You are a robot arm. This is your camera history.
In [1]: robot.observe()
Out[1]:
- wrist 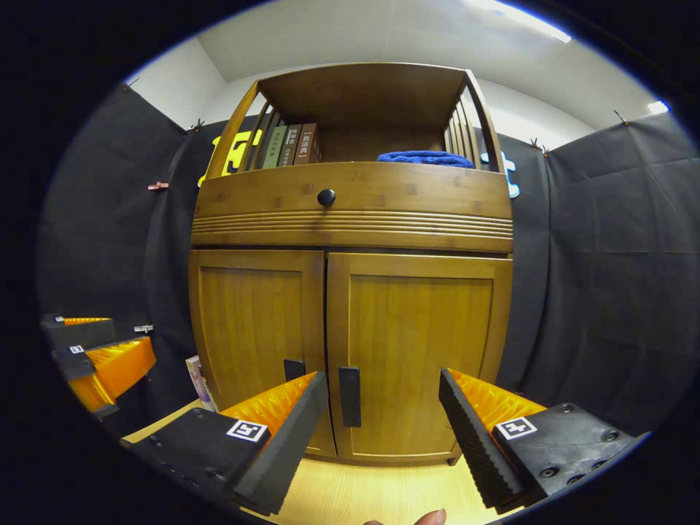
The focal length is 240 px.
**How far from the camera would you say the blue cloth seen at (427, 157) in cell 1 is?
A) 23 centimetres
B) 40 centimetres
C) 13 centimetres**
B

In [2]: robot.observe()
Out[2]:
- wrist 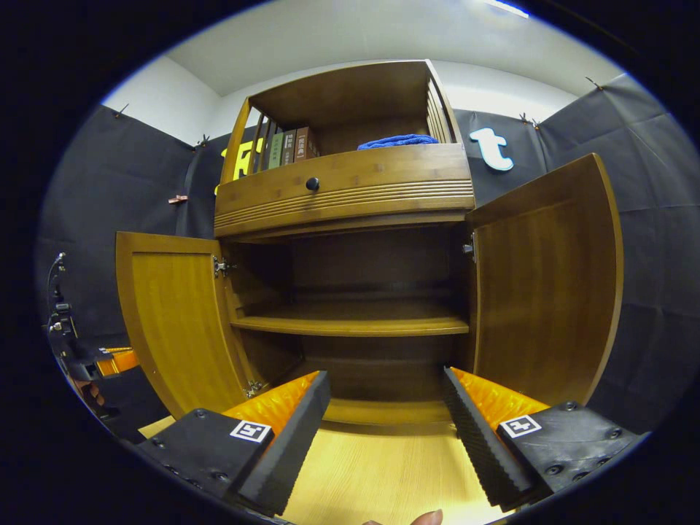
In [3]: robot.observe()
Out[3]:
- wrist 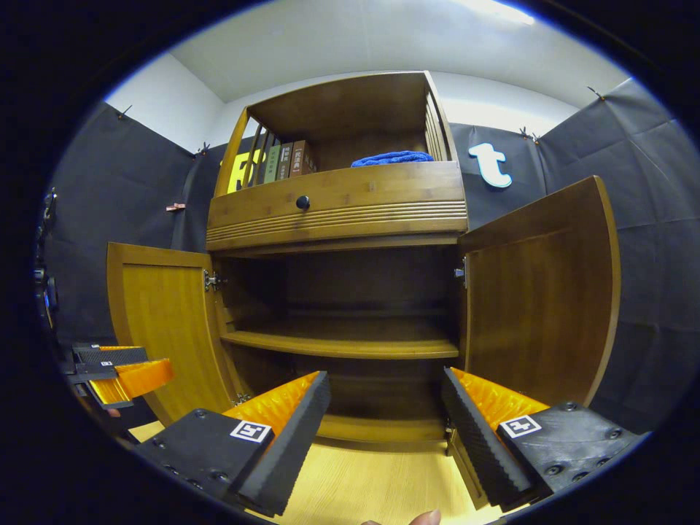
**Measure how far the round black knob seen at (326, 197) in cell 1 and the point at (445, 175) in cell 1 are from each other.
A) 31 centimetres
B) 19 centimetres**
B

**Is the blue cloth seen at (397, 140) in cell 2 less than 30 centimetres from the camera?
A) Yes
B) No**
B

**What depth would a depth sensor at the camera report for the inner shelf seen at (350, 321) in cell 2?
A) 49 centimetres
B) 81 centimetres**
A

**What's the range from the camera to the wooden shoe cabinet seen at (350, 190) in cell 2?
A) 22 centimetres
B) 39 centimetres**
B

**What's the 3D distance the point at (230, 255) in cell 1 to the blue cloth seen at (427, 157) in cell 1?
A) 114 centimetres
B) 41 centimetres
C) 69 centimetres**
B

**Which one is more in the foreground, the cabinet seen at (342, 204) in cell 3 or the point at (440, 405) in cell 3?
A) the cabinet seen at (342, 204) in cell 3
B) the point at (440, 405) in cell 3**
A

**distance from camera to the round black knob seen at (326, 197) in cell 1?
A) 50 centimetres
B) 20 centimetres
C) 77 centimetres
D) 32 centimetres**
D

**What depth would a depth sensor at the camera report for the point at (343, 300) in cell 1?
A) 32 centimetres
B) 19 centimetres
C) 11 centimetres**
A

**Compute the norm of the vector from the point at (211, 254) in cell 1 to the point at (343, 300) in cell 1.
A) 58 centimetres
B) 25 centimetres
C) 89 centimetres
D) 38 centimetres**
B

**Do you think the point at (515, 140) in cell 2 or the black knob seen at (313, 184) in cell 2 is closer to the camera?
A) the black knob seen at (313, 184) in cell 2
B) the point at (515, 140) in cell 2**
A

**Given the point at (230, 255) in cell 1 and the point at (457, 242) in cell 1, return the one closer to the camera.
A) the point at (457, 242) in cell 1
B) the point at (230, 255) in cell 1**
A

